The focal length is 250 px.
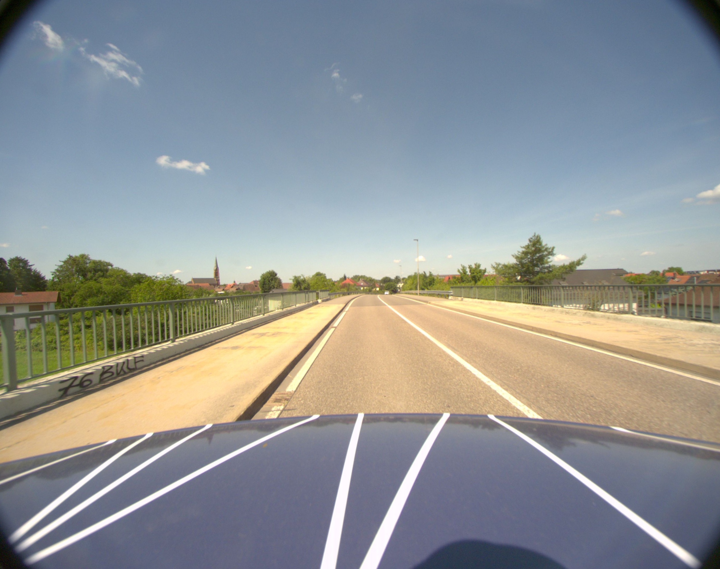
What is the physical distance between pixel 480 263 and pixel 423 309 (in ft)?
70.1

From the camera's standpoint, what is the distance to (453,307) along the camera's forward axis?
50.5 feet

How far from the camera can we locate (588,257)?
16718 mm

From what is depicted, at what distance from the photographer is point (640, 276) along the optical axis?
65.2 meters

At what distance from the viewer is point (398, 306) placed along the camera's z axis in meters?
18.8

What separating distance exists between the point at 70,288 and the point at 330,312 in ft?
329

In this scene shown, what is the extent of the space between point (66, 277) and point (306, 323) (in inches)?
4030

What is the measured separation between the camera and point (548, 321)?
29.9ft

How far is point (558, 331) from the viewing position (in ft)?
23.8

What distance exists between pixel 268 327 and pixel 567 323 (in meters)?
10.5

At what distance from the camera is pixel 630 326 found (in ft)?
23.6

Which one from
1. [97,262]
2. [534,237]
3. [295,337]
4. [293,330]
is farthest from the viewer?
[97,262]

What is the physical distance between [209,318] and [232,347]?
40.3 inches

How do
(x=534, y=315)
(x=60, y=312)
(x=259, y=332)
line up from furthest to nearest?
(x=60, y=312), (x=534, y=315), (x=259, y=332)

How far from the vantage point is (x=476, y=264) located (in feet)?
104

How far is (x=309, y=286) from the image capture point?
137 feet

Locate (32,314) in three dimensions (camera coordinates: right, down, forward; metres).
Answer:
(-72.52, 6.01, 55.70)

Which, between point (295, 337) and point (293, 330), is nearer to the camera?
point (295, 337)

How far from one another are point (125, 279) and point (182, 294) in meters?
54.1

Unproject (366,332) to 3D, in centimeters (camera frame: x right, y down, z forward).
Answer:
(18, 159, 902)

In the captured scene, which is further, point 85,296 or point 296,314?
point 85,296

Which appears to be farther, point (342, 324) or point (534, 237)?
point (534, 237)

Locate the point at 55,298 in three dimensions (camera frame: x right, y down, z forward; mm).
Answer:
(-70228, 2583, 58045)
